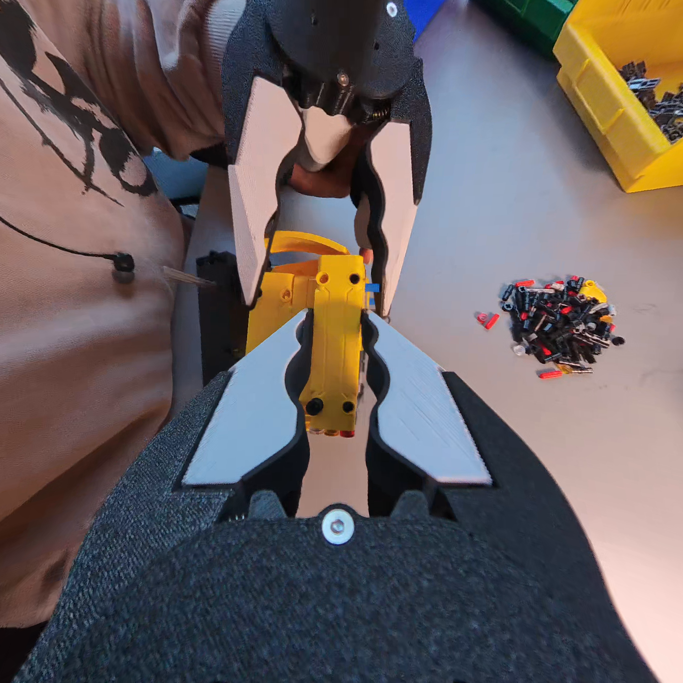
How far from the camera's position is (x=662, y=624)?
0.593ft

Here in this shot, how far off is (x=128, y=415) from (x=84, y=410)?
1.05 inches

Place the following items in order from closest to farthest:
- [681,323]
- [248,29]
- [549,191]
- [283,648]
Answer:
[283,648]
[248,29]
[681,323]
[549,191]

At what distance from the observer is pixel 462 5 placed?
1.357 feet

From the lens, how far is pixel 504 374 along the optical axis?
0.237m

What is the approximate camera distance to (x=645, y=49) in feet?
1.101

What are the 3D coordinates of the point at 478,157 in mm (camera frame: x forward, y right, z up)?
(317, 152, 204)

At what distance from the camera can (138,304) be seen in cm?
21.3

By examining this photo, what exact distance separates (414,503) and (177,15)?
31.5 centimetres

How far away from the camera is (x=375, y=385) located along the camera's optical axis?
107 millimetres

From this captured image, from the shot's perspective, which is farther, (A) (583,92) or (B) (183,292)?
(A) (583,92)

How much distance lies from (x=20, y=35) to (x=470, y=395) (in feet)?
1.042

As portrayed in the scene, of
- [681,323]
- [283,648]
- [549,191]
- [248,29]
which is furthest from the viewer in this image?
[549,191]

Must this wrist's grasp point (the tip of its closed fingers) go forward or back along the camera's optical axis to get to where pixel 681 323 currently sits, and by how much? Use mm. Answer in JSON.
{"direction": "forward", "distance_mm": 93}

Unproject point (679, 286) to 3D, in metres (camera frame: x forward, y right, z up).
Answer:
(0.257, 0.303, 0.049)

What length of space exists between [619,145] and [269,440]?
0.407 meters

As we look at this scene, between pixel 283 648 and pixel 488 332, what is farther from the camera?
pixel 488 332

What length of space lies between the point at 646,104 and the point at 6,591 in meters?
0.654

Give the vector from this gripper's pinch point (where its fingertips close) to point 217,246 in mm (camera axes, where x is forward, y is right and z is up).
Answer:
(136, -125, 81)

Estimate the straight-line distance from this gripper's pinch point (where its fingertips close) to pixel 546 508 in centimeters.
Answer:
11.4

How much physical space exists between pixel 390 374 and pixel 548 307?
8.95 inches

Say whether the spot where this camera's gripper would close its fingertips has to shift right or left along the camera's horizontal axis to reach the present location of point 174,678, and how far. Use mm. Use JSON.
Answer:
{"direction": "left", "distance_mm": 21}

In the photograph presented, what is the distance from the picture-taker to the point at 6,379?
0.143 m

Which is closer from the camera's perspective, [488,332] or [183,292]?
[488,332]

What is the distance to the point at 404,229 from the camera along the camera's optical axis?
0.158m

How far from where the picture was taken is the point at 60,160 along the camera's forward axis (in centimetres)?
17.8

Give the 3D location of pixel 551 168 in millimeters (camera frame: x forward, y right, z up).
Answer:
(308, 226, 186)
